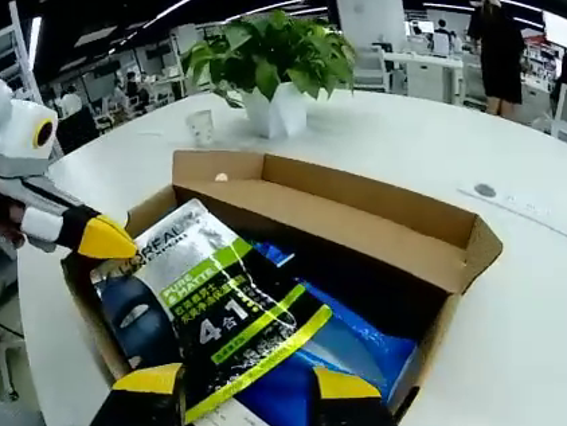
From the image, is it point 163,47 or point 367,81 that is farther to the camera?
point 163,47

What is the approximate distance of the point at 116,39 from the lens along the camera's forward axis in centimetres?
459.1

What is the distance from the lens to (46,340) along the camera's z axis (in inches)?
8.97

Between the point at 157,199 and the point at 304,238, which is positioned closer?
the point at 304,238

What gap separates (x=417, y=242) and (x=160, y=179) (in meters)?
0.505

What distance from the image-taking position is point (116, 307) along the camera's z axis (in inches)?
6.74

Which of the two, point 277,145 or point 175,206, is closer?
point 175,206

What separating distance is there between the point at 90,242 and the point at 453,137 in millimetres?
692

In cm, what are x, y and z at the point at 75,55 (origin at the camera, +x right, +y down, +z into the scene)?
(-427.1, -358.8, 421.1)

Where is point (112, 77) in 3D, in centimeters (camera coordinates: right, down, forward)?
(-360.1, -310.6, 488.3)

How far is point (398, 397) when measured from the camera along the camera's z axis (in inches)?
4.34

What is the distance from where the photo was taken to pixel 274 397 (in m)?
0.123

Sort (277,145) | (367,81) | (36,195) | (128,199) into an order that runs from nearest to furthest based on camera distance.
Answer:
(36,195), (128,199), (277,145), (367,81)

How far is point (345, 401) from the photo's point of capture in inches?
2.83

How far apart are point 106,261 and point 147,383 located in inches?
6.23

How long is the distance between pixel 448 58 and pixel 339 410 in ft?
17.977

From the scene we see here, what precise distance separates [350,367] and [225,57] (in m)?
0.568

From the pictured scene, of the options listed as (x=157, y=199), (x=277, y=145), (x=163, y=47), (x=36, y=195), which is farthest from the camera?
(x=163, y=47)

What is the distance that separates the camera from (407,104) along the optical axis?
82.9 cm

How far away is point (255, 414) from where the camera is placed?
116mm

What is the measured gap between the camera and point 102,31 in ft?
13.134

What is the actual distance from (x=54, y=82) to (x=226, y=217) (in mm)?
6761

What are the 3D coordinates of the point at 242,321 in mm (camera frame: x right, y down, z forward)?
(-23, 64, 158)
